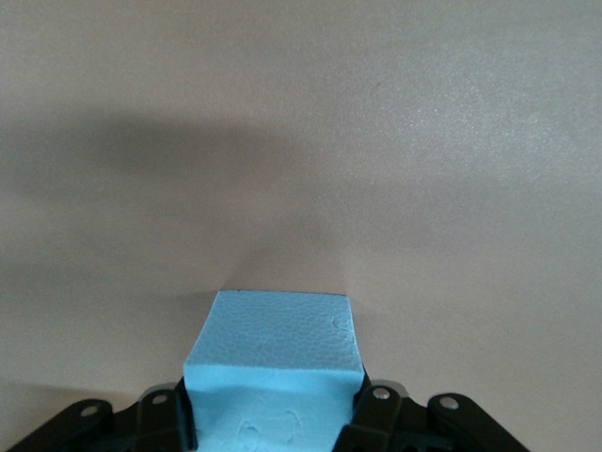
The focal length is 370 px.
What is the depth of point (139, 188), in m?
0.16
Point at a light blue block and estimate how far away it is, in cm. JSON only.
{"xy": [275, 369], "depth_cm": 12.2}
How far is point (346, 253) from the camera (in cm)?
16.4
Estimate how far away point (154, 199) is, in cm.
15.8
